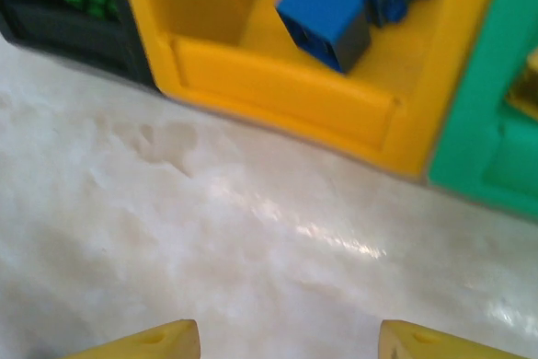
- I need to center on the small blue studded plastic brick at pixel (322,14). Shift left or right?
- Right
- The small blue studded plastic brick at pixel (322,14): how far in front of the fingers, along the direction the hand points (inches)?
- 3.4 in
